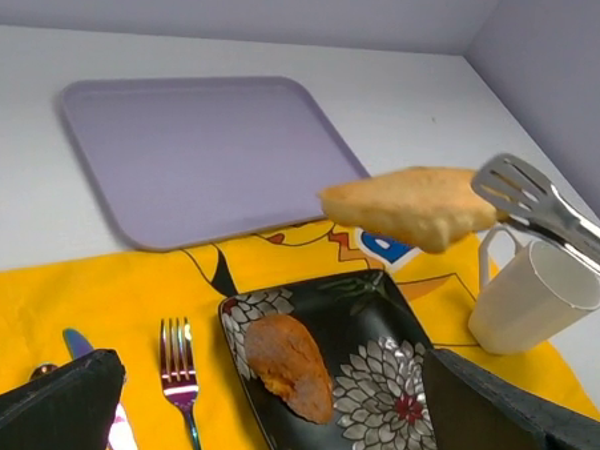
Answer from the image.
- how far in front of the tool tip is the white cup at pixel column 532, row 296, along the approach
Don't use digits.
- Two hundred fifteen millimetres
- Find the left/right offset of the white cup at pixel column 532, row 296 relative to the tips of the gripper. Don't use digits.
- Right by two hundred twenty-five millimetres
